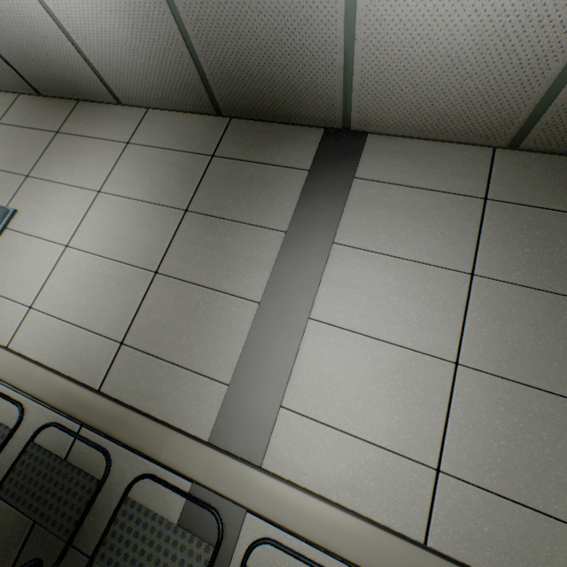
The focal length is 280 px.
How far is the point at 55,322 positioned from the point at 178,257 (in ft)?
3.06

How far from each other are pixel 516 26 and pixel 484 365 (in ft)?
4.90

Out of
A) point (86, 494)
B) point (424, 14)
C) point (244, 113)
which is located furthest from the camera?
point (244, 113)

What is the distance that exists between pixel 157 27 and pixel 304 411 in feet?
7.86

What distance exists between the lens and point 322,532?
123cm

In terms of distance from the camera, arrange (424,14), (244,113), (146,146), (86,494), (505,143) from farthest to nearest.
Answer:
1. (146,146)
2. (244,113)
3. (505,143)
4. (86,494)
5. (424,14)

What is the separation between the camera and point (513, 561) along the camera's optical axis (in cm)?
113

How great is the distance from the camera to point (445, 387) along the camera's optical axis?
4.50 ft

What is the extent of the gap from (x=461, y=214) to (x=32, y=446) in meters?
2.73

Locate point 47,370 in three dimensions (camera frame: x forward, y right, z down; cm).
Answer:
(173, -144, 53)

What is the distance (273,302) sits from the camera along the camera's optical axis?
1638 millimetres

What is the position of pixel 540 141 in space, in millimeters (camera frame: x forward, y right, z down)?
(1600, 1452, -802)

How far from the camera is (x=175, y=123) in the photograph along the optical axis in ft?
7.64

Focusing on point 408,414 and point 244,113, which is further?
point 244,113

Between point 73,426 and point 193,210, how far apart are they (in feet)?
4.94

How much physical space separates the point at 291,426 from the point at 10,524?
161cm

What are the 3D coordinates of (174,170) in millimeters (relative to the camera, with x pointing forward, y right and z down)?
(2158, -826, -860)

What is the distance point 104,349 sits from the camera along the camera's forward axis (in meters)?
1.76

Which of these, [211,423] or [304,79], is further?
[304,79]

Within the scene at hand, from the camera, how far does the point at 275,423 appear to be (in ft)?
4.73

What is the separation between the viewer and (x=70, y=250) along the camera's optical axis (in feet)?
6.82

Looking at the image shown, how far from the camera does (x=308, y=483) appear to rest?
52.8 inches
